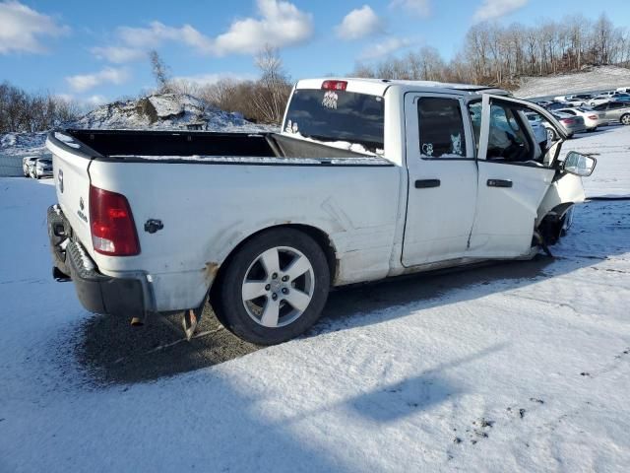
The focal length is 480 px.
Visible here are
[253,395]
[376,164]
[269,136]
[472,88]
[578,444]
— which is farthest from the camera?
[269,136]

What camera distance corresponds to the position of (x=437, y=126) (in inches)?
155

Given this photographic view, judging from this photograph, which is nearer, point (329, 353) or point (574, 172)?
point (329, 353)

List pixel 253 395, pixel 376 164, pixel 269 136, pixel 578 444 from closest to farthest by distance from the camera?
pixel 578 444 < pixel 253 395 < pixel 376 164 < pixel 269 136

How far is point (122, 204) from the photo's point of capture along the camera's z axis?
2.63 metres

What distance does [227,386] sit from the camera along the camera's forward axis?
9.20 ft

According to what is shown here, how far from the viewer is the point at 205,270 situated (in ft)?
9.62

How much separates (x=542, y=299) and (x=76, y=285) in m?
3.54

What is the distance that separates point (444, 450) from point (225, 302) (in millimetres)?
1553

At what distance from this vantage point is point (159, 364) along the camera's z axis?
310 cm

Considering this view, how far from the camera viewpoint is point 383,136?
378 cm

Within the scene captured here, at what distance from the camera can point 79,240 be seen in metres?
3.23

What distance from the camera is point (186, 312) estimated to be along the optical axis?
306 centimetres

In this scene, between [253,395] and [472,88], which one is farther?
[472,88]

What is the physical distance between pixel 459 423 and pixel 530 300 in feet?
6.39

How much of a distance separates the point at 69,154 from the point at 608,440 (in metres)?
3.36

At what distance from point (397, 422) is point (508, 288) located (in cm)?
233

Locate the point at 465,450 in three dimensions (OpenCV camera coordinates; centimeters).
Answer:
(70, 99, 221)

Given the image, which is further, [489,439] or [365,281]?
[365,281]

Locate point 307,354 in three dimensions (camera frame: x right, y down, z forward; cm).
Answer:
(-5, 78, 316)

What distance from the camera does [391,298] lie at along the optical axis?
412cm

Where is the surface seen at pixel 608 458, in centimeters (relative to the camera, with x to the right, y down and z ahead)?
(131, 99, 213)

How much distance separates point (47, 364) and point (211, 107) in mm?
43290
